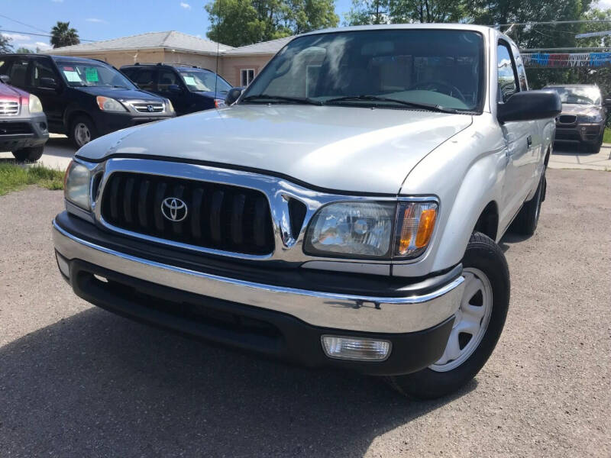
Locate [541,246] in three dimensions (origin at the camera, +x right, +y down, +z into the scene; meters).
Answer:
(2.23, 0.17, 5.09)

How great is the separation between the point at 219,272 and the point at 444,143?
1.09 m

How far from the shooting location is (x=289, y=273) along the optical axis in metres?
1.99

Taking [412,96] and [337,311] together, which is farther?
[412,96]

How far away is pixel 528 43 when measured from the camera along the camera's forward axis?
124 feet

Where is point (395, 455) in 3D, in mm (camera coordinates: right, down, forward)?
(358, 904, 2152)

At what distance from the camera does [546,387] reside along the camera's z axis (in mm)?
2652

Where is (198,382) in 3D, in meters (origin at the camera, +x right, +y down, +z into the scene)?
(-0.52, 0.75, 2.63)

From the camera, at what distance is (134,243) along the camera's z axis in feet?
7.52

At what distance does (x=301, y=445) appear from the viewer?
219cm

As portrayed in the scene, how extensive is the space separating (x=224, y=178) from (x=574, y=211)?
19.4 feet

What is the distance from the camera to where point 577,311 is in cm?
358

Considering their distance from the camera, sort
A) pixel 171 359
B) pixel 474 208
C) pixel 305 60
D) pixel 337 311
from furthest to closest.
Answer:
pixel 305 60
pixel 171 359
pixel 474 208
pixel 337 311

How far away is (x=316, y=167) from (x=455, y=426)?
128 cm

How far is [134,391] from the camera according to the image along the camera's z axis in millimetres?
2520

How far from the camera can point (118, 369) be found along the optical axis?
2695mm

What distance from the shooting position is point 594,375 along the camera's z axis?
2779mm

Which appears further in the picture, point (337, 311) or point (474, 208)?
point (474, 208)

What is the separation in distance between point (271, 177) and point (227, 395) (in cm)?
113

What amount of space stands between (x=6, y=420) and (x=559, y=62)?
23957 millimetres

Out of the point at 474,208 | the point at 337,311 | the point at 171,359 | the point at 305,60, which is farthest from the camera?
the point at 305,60

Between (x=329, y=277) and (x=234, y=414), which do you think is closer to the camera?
(x=329, y=277)

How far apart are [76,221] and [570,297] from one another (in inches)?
129
